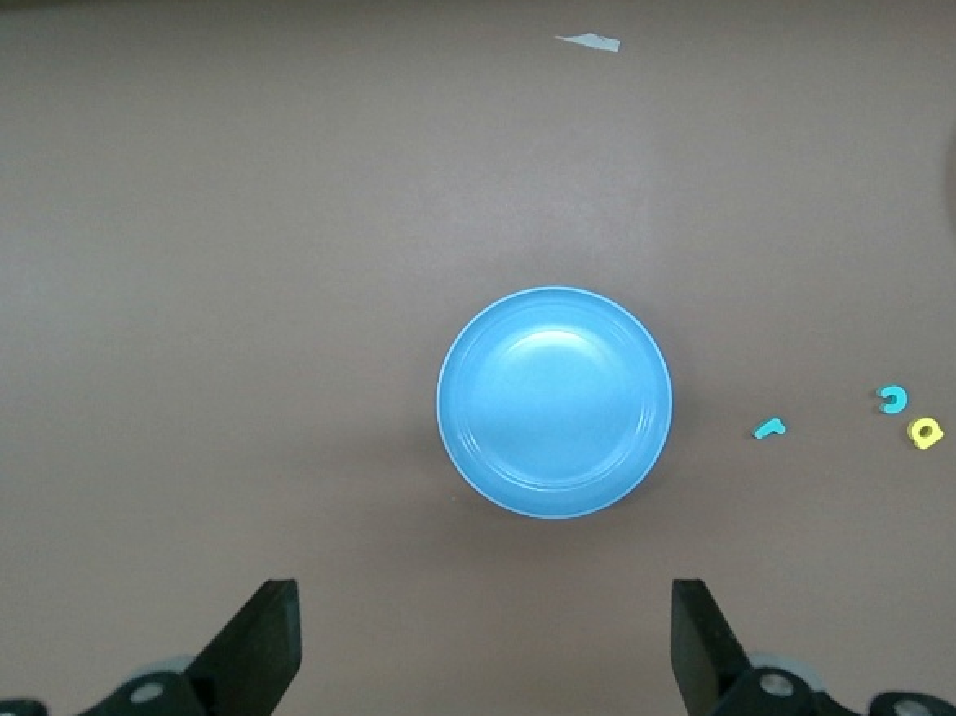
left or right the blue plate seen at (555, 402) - Right.
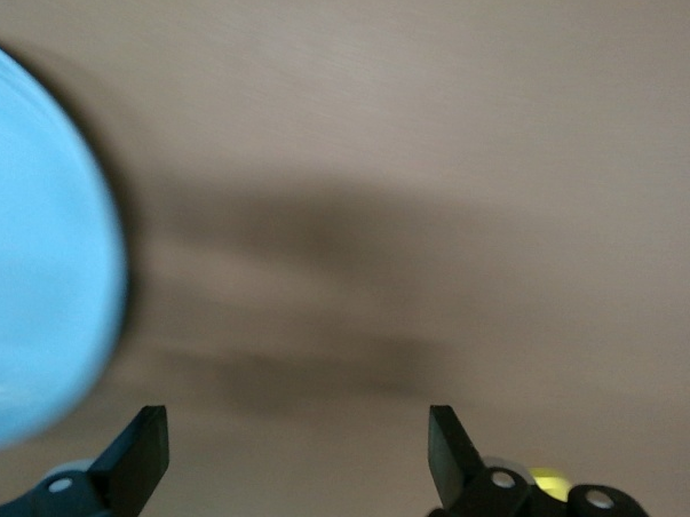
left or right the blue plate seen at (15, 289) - Left.
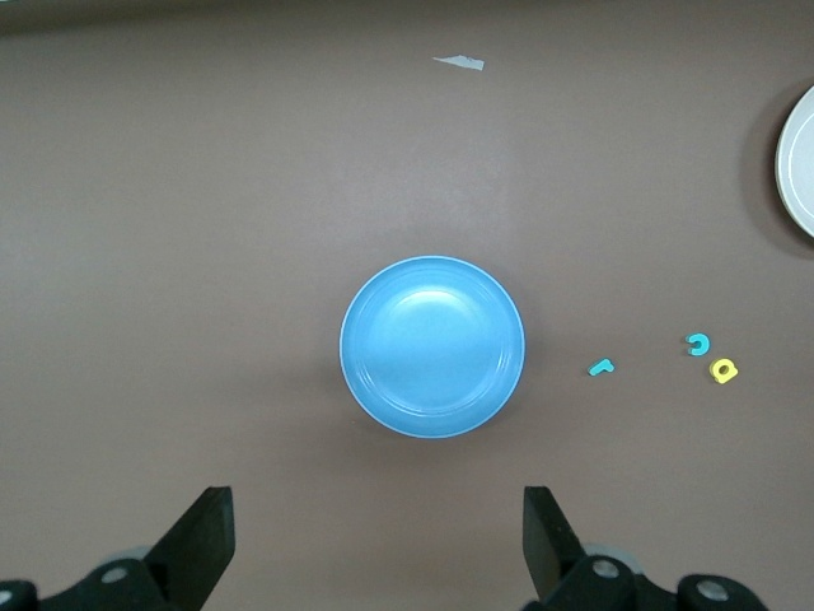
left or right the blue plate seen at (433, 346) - Right.
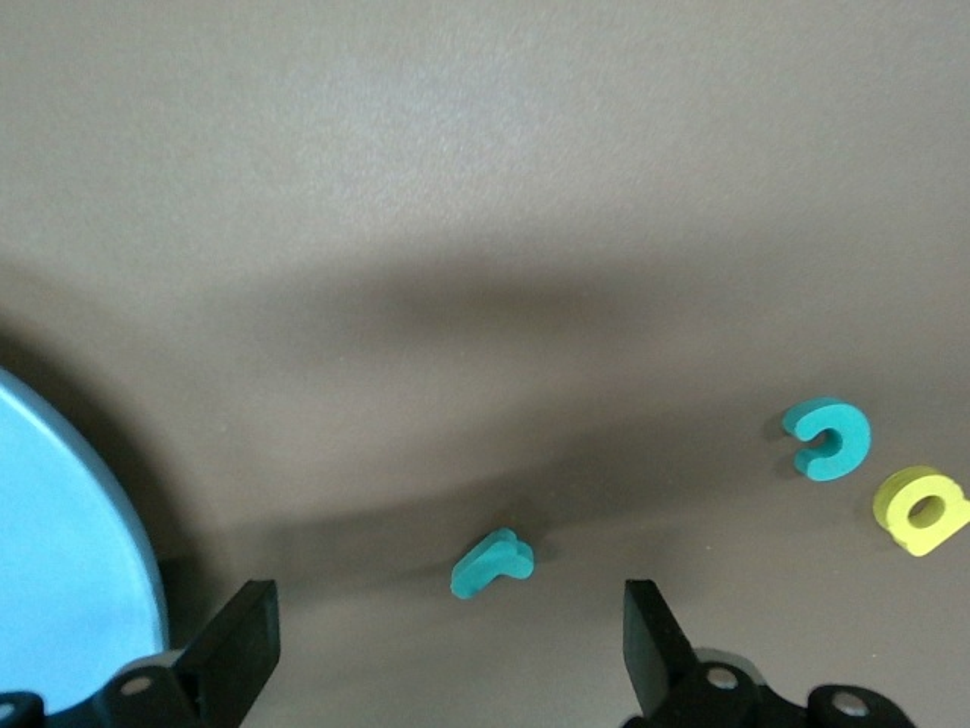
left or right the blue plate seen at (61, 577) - Left.
